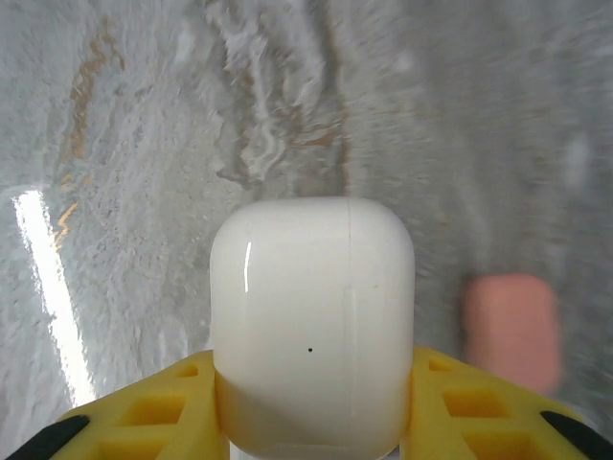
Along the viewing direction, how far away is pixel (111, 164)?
18.1 centimeters

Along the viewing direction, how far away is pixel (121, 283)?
17.8 centimeters

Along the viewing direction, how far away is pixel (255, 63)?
19.3 centimeters

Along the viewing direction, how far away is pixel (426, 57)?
20.6 centimeters

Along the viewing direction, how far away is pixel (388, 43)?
20.3 centimeters

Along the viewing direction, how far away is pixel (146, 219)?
18.1 centimeters

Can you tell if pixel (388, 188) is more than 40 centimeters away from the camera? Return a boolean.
false

